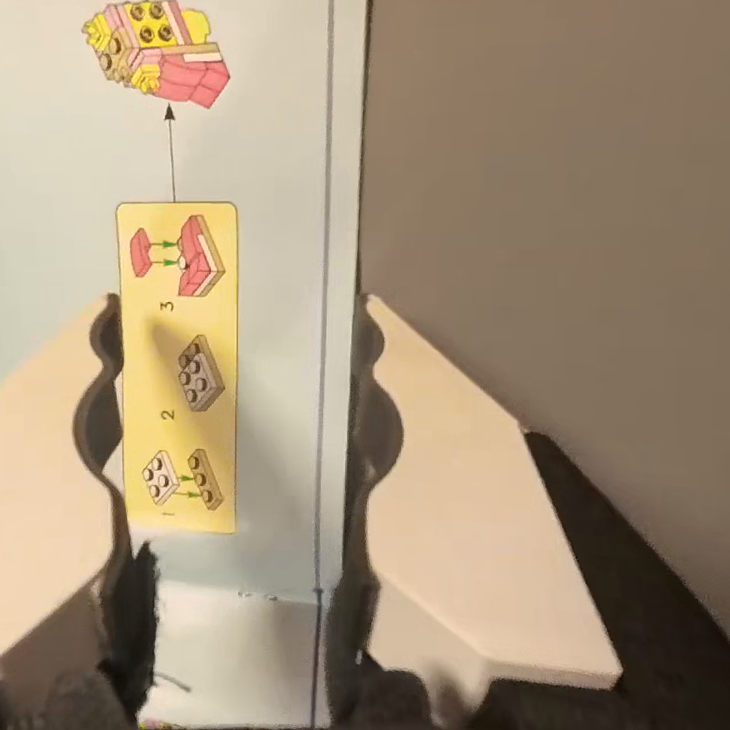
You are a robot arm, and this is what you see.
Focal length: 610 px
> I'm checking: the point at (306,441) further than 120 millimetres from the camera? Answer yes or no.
yes
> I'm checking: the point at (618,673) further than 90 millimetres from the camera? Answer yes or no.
no
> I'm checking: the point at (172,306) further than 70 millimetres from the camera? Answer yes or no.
yes
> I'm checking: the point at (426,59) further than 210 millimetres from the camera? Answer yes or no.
no
